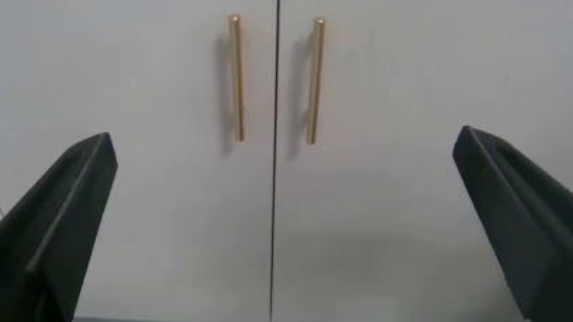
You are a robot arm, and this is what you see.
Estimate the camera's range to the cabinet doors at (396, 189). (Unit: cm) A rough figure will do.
Its depth is about 61 cm.
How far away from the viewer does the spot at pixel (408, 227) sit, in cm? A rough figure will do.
Looks like 66 cm.
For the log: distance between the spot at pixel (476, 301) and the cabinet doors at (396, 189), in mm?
It's about 323 mm.
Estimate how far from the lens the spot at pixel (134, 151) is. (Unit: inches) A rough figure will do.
22 in.
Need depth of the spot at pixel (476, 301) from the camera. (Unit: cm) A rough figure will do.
The camera is 79 cm from the spot at pixel (476, 301).
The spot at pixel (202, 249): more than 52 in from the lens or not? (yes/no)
No.
